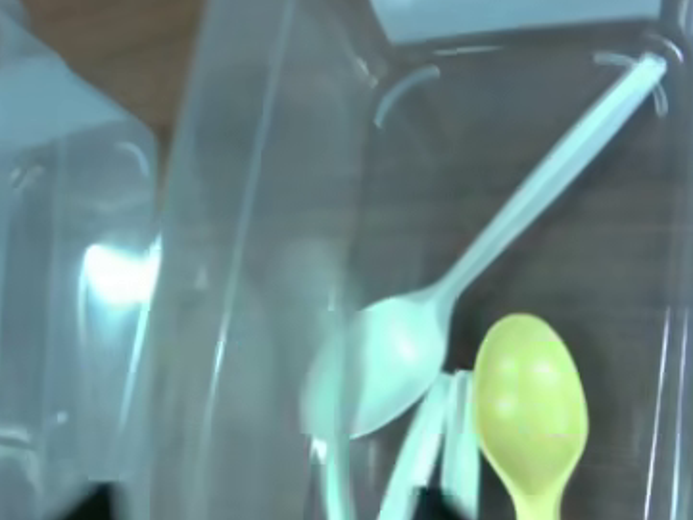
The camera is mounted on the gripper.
Query: what is distance of pixel (532, 212) to the camera
I need it in cm. Just the number.
Result: 23.0
Query: what is distance of pixel (336, 398) to the camera
I need it in cm. Just the number.
Result: 23.9
Query: what is distance of pixel (542, 281) to the camera
I need it in cm. Just the number.
Result: 22.3
Query: what is distance of pixel (359, 87) to the camera
I need it in cm. Just the number.
Result: 26.5
Query: what is distance of pixel (461, 185) to the camera
I need it in cm. Just the number.
Result: 24.2
Query: what is distance of pixel (118, 37) to the camera
I need it in cm. Just the number.
Result: 33.6
